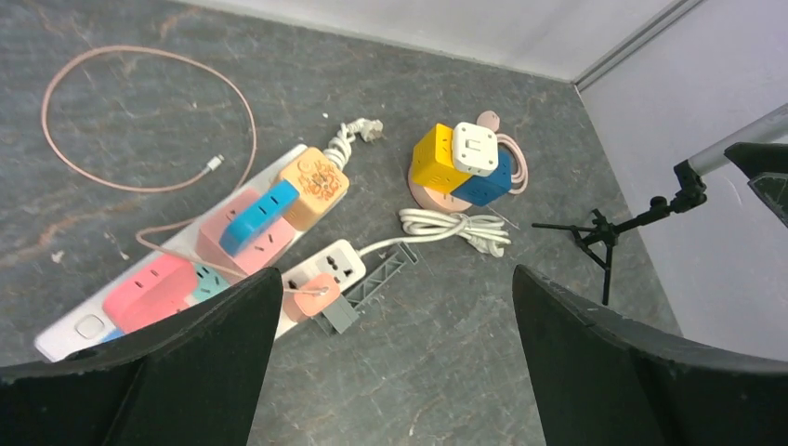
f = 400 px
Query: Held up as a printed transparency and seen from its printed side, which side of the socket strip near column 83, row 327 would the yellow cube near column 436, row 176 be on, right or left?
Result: right
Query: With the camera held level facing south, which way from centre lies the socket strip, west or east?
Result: east
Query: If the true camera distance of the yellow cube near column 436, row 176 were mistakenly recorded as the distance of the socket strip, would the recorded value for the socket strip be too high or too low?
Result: too high
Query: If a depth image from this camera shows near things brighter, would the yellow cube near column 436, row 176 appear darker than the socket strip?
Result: yes
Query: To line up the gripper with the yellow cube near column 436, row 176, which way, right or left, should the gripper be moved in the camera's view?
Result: right
